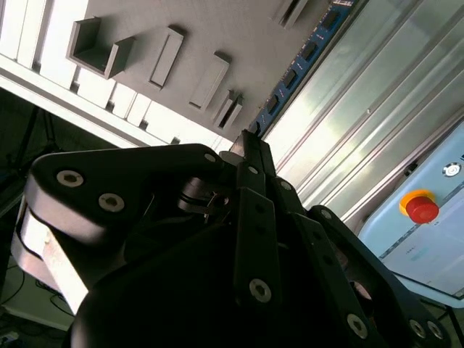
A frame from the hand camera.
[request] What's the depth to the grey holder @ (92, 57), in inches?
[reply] 10.2
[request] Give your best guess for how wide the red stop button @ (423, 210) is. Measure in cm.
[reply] 3.0
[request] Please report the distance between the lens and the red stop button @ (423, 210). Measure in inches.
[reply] 11.8
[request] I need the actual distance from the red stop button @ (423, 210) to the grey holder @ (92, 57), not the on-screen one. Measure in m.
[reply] 0.361
